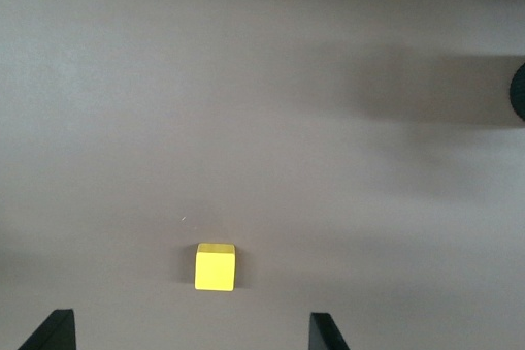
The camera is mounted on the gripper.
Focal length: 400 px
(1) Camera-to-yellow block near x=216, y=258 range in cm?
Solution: ~50.6 cm
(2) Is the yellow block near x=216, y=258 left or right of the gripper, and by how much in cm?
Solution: right by 0.6 cm
